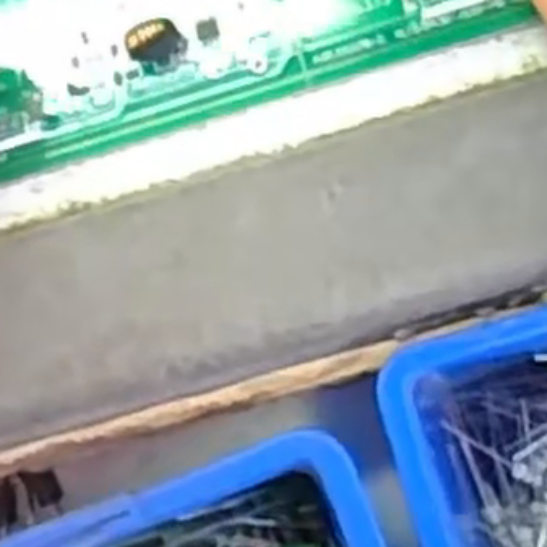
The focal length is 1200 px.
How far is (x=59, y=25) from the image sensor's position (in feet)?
0.815

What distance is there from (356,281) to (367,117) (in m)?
0.033

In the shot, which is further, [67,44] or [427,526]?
[67,44]

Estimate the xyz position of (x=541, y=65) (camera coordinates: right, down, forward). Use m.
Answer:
(0.052, -0.040, 0.231)

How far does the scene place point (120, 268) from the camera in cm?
23.1

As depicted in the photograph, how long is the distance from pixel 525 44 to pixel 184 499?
0.108 m

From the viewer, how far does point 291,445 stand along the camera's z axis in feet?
0.735

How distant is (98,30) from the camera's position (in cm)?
24.8

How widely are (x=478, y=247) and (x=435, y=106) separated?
0.029 meters

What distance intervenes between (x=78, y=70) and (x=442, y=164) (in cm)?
7.9

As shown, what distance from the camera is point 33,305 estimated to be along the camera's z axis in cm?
23.3

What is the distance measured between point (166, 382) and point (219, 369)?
0.011 meters

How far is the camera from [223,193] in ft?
0.754

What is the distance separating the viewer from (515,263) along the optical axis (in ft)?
0.744

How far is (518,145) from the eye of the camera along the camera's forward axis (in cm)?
22.6

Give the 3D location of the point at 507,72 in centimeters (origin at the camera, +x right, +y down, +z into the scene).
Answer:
(4.6, -3.9, 23.3)

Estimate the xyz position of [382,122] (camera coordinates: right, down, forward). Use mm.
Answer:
(21, -29, 233)

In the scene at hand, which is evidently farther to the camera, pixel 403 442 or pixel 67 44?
pixel 67 44

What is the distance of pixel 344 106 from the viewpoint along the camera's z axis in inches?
9.35
